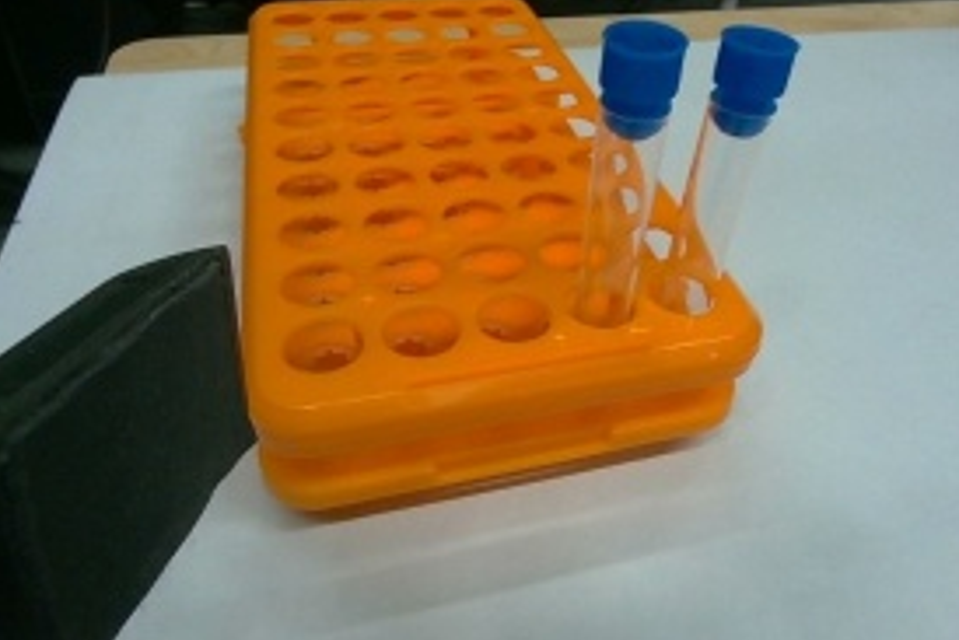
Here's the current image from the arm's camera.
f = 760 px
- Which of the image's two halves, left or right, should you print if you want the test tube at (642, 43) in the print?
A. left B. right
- B.
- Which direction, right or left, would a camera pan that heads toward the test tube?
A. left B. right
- B.
